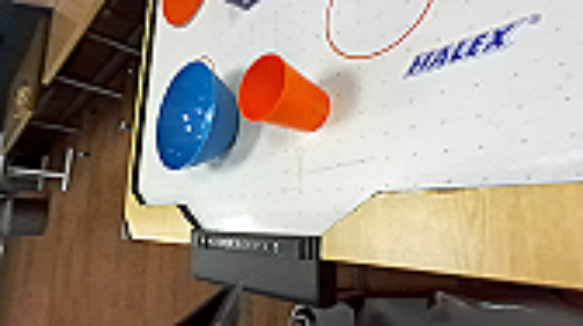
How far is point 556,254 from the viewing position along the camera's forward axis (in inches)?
7.54

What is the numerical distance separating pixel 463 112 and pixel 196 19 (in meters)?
0.543

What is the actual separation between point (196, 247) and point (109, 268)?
2.787m

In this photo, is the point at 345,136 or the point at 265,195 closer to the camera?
the point at 345,136

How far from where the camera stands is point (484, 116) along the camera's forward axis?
0.800 ft

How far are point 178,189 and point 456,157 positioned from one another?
0.453 meters

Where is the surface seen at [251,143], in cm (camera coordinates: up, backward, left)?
(2.7, -43.7, 5.4)

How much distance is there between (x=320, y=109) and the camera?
1.109ft

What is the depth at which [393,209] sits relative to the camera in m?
0.267

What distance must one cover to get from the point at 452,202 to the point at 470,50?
12.9 cm

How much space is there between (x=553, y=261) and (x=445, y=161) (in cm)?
9.6

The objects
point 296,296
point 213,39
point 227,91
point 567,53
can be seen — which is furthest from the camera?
point 213,39

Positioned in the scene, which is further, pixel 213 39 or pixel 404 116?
pixel 213 39

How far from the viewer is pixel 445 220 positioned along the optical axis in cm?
23.8

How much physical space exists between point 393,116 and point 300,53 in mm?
164

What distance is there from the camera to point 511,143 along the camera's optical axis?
0.228 metres

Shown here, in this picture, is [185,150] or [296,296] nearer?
[296,296]

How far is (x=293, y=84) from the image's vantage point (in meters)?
0.299

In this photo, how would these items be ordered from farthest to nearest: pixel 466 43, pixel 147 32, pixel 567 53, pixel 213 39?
1. pixel 147 32
2. pixel 213 39
3. pixel 466 43
4. pixel 567 53

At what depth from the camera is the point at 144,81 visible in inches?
28.56

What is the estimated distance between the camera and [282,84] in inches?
13.90

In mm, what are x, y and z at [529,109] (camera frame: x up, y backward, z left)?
(39, -224, -171)

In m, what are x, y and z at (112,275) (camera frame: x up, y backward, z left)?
(-0.955, -2.641, 1.501)
